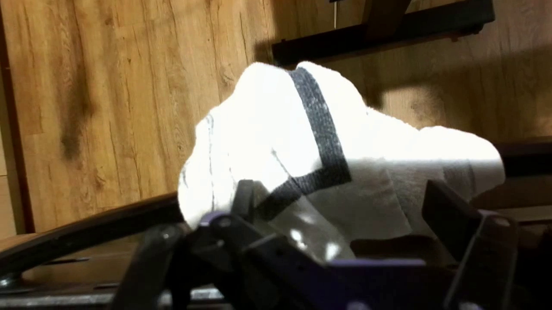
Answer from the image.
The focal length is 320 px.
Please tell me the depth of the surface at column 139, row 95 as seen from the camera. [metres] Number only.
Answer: 1.151
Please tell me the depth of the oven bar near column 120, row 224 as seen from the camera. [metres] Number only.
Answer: 0.224
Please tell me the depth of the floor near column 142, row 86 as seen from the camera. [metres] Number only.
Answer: 1.146
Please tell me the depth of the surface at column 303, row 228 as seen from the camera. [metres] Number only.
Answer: 0.166
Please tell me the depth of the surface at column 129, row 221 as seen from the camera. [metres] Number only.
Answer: 0.221
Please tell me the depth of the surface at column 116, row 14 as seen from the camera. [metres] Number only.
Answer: 1.149
